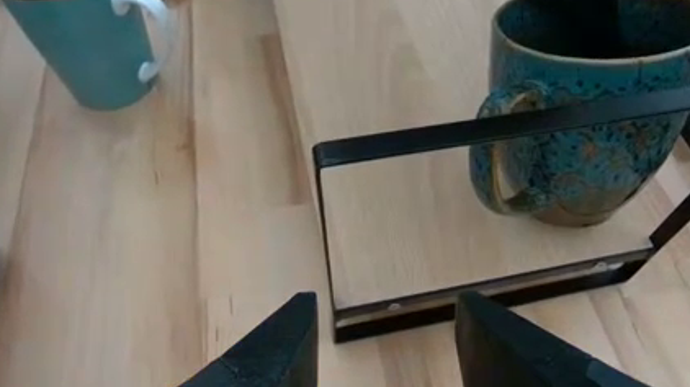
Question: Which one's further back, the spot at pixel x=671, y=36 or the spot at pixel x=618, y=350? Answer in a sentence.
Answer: Of the spot at pixel x=671, y=36 and the spot at pixel x=618, y=350, the more distant from the viewpoint is the spot at pixel x=618, y=350.

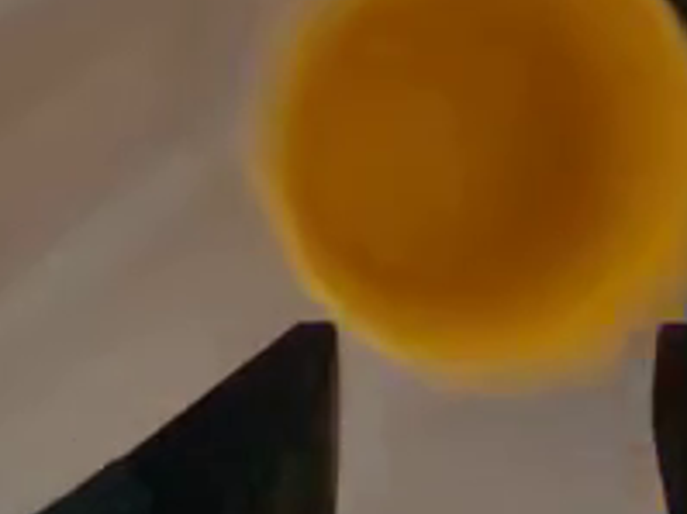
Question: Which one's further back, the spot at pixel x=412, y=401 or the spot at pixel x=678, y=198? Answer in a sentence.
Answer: Of the spot at pixel x=412, y=401 and the spot at pixel x=678, y=198, the more distant from the viewpoint is the spot at pixel x=412, y=401.

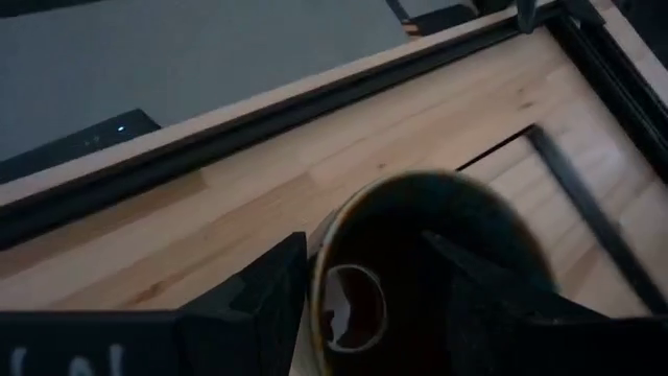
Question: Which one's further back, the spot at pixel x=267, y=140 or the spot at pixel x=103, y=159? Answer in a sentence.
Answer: Of the spot at pixel x=267, y=140 and the spot at pixel x=103, y=159, the more distant from the viewpoint is the spot at pixel x=267, y=140.

